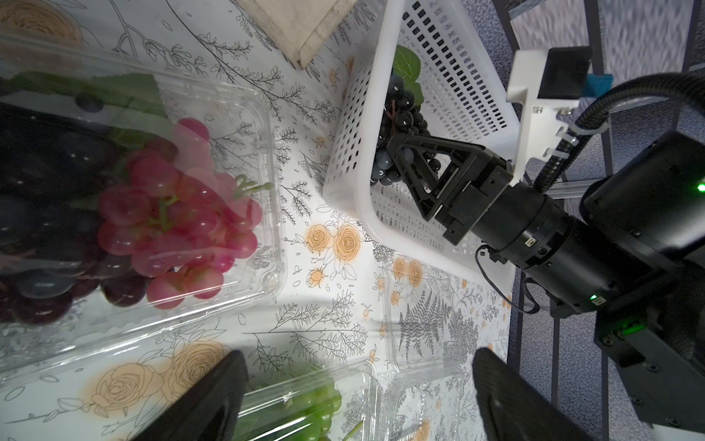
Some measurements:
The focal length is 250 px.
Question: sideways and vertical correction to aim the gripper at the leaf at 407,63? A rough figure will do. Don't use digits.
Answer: Right fifty-five millimetres, then up one hundred seven millimetres.

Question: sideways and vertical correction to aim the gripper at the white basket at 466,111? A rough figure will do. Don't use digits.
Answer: Right one hundred seventy-one millimetres, then up fifty-four millimetres.

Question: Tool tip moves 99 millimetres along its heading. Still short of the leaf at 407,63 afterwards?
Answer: Yes.

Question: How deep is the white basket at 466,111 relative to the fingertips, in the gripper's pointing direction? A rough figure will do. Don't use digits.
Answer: Three hundred fifty millimetres.

